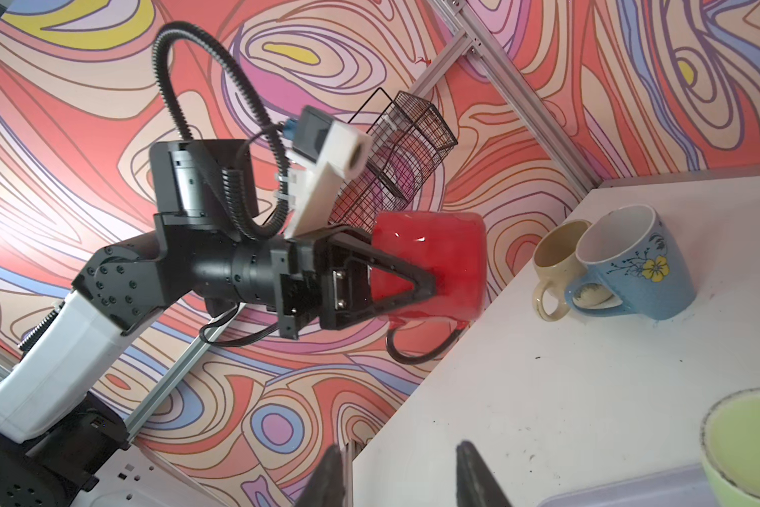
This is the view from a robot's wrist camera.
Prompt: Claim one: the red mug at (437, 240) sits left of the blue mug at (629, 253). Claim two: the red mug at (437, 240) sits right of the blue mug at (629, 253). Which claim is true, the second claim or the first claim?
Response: the first claim

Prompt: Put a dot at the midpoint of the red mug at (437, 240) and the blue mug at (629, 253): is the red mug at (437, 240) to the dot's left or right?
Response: left

